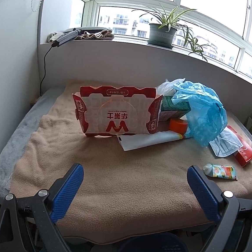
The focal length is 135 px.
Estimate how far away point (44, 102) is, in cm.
36.5
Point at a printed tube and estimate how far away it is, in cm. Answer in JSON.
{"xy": [221, 171], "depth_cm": 22.6}
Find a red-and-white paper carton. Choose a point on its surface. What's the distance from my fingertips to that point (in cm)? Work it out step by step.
Where the fingertips would meet: pixel (132, 164), depth ≈ 13.1 cm
Red-and-white paper carton: pixel (117, 111), depth ≈ 23.6 cm
Ahead = object depth − fingertip depth = 23.6 − 13.1 = 10.5 cm
Right of the fingertips ≈ -2.7 cm
Down from the fingertips ≈ -6.5 cm
Distance = √(ahead² + right² + down²) = √(10.5² + (-2.7)² + (-6.5)²) = 12.6 cm
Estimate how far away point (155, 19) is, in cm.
55.1
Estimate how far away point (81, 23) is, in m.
0.794
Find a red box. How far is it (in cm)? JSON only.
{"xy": [243, 152], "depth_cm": 26.4}
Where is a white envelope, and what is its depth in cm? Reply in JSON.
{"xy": [149, 140], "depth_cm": 25.4}
